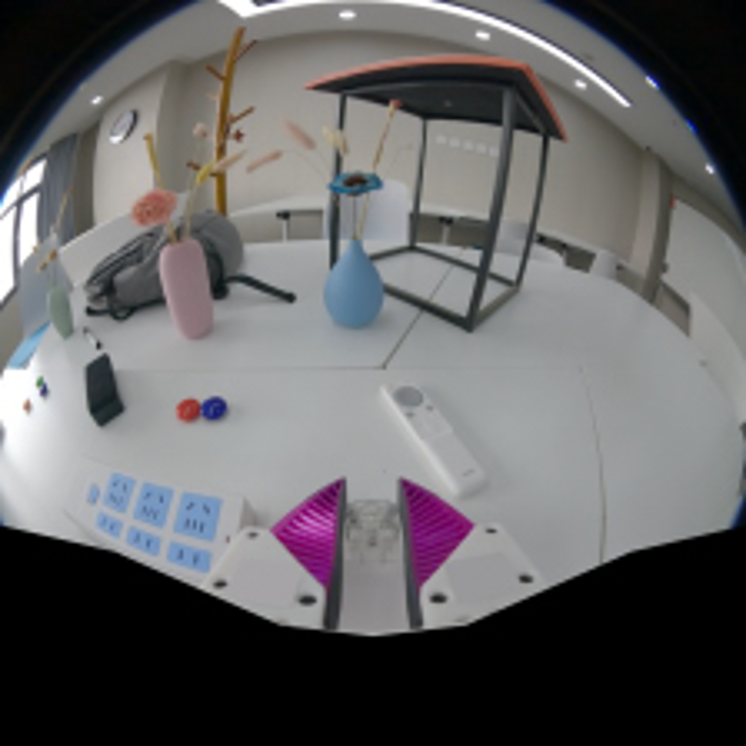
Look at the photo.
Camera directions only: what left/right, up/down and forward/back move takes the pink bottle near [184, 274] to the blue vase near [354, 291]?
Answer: 0.241 m to the right, 0.025 m down and 0.064 m forward
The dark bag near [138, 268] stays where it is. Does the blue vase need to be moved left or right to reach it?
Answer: Left
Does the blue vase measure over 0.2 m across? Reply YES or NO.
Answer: NO
